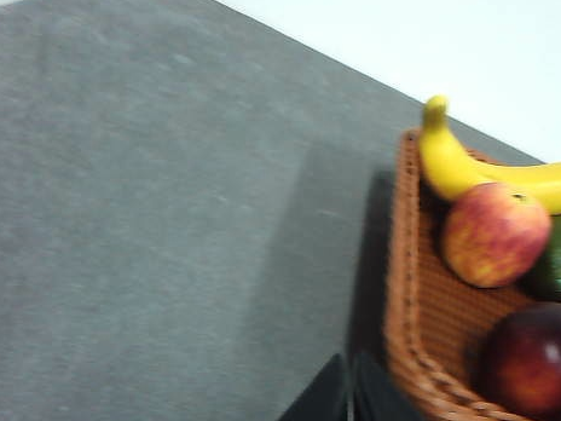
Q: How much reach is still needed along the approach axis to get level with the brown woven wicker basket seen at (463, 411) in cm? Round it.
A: roughly 8 cm
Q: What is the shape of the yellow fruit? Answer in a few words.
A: Long and curved
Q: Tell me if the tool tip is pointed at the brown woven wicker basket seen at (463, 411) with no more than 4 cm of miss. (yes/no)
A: no
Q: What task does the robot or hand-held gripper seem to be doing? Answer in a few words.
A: Picking or placing fruit
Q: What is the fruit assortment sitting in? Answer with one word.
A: Basket
